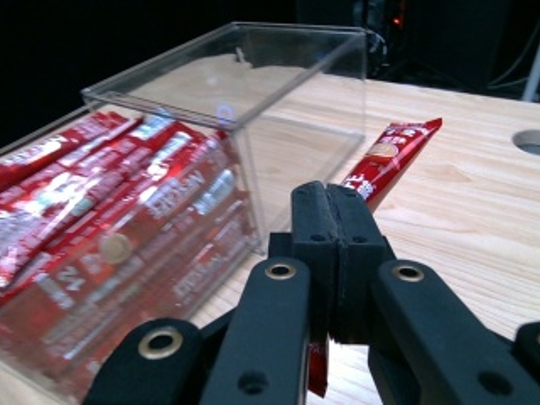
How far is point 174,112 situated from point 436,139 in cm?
26.5

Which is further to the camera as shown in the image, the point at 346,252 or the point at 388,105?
the point at 388,105

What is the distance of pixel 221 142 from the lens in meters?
0.235

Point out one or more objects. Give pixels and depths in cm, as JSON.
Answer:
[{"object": "wooden table", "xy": [527, 228], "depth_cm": 26.2}]

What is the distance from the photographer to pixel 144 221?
193mm

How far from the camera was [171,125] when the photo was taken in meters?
0.248

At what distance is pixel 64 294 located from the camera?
16.8cm

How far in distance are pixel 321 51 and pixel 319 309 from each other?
319 mm

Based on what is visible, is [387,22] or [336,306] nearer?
[336,306]

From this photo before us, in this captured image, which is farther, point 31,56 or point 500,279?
point 31,56

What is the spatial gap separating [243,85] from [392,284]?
1.303ft

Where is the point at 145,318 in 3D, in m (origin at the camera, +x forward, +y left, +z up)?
(0.214, 0.070, -0.066)

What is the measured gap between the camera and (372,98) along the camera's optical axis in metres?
0.459

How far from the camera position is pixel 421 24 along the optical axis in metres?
1.690

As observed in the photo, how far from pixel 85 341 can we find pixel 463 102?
0.441m

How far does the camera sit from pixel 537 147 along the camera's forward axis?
13.46 inches

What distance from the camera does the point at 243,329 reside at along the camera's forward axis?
5.7 cm

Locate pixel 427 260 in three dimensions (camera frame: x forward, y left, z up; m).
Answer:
(0.254, -0.112, -0.041)
